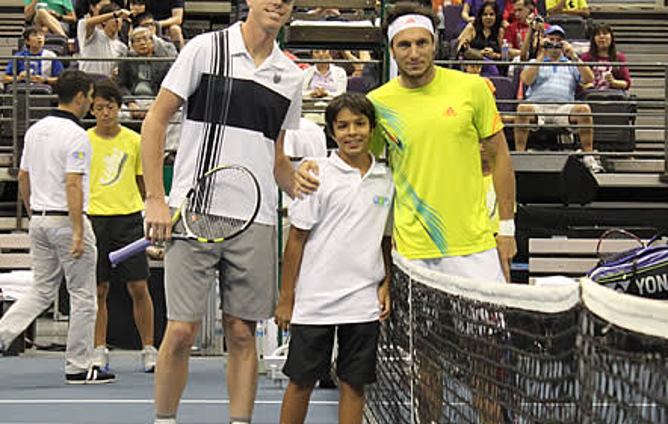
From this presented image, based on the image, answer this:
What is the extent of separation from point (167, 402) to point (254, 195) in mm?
916

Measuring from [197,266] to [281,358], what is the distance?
394cm

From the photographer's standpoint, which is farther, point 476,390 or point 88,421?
point 88,421

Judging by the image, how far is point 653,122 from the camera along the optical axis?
17.0m

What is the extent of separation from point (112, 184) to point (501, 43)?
694 cm

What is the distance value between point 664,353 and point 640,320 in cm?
8

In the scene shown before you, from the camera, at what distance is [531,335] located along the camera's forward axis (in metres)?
3.86

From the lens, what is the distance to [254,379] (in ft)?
19.8

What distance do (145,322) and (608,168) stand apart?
6234 millimetres

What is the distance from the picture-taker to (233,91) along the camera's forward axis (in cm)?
586

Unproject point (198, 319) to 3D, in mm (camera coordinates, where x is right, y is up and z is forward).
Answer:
(-552, -438, 5908)

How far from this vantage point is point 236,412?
5.93m

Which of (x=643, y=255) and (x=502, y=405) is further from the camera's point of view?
(x=643, y=255)

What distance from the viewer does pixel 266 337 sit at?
10170mm

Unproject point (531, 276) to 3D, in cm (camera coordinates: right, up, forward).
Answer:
(170, -56, 1247)

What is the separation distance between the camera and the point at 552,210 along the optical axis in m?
13.6

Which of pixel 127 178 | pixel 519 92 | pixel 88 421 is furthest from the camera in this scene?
pixel 519 92

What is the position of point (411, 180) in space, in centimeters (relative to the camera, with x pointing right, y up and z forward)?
(32, 13, 589)

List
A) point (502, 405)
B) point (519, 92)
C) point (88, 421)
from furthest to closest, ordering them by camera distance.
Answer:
point (519, 92), point (88, 421), point (502, 405)

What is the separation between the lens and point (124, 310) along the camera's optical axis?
40.9 feet

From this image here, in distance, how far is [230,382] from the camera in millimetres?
6027

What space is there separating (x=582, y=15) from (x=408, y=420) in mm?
13335
